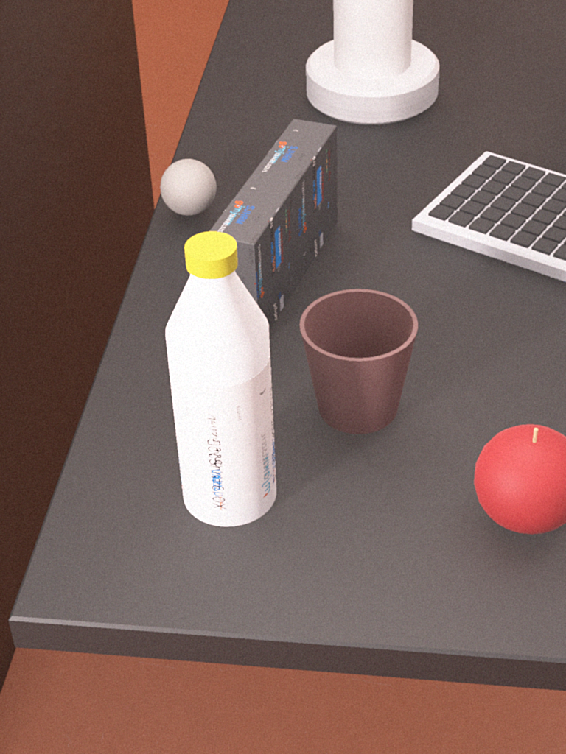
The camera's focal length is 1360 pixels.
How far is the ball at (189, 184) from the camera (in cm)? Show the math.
True size ≈ 4.7 cm
Edges: (168, 206), (207, 167)
Size in the image = √((207 - 168)² + (206 - 167)²) = 55 px
Depth = focal length · true size / size in the image = 1360 · 4.7 / 55 = 116.2 cm
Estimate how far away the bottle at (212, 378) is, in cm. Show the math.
True size ≈ 6.1 cm
Edges: (171, 381), (270, 376)
Size in the image = √((270 - 171)² + (381 - 376)²) = 99 px
Depth = focal length · true size / size in the image = 1360 · 6.1 / 99 = 83.8 cm
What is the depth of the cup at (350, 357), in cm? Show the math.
True size ≈ 10.0 cm
Edges: (333, 428), (367, 289)
Size in the image = √((367 - 333)² + (428 - 289)²) = 143 px
Depth = focal length · true size / size in the image = 1360 · 10.0 / 143 = 95.1 cm
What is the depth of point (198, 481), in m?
0.867
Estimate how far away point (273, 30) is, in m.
1.445
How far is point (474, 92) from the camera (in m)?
1.326
